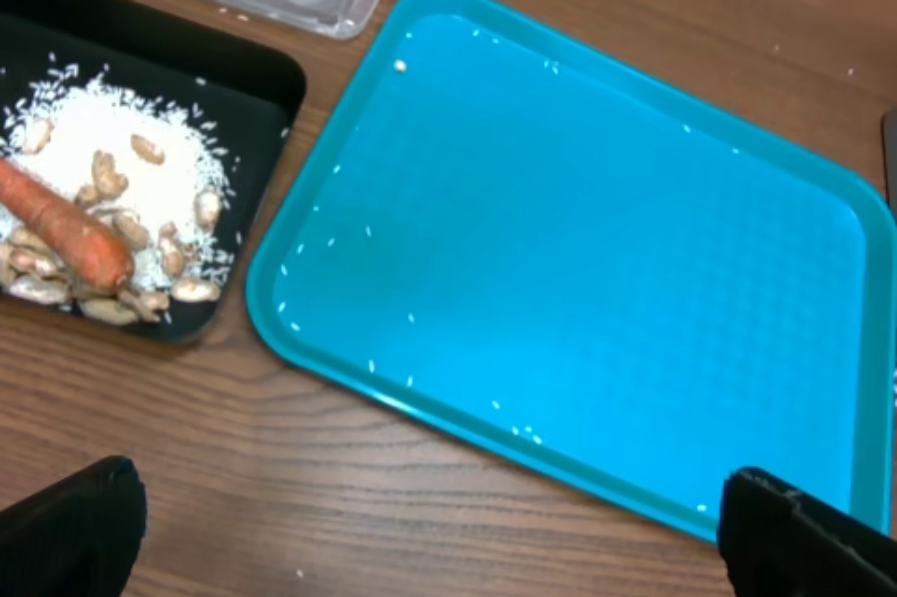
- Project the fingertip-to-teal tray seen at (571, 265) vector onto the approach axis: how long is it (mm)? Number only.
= 288
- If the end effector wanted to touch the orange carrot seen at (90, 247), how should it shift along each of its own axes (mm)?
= left by 170, down by 46, forward by 203
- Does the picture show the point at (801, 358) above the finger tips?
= yes
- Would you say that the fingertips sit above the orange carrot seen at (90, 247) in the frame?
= no
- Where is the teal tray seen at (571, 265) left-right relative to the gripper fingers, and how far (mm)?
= right by 89
